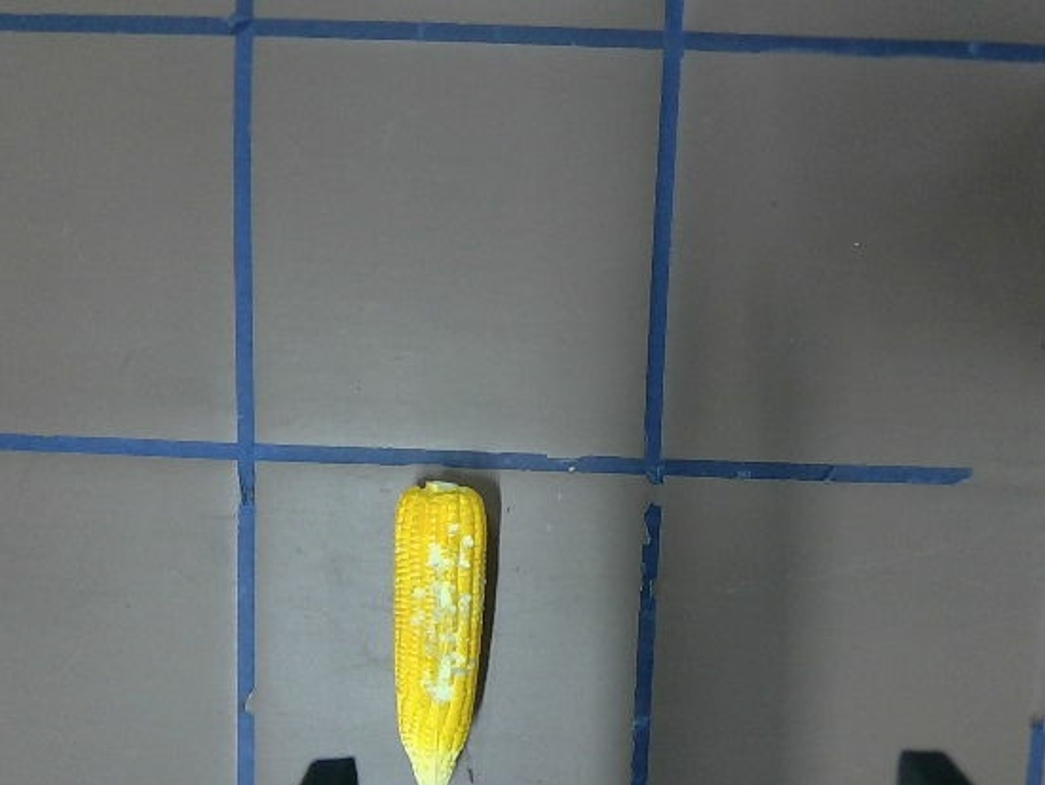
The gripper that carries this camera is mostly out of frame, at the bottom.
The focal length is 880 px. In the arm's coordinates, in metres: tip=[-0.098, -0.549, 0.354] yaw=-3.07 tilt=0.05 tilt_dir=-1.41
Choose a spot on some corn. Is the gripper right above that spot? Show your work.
Corn: at (439, 517)
Going straight down, the gripper lands at: (581, 516)
Gap right in the image ≈ -0.078 m
Gap up in the image ≈ 0.007 m
Image right, in the arm's axes = (cos(yaw), sin(yaw)) = (cos(-3.07), sin(-3.07)) = (-0.997, -0.072)
Image up, in the arm's axes = (-sin(yaw), cos(yaw)) = (0.072, -0.997)
Move = gap right × image right + gap up × image up = -0.078 × (-0.997, -0.072) + 0.007 × (0.072, -0.997) = (0.078, -0.001) m
New position = tip + move = (-0.098, -0.549) + (0.078, -0.001) = (-0.020, -0.550) m
Length of the move = √(0.078² + (-0.001)²) = 0.078 m
Lined up (within 0.02 m)? 0.078 ≥ 0.02, so no
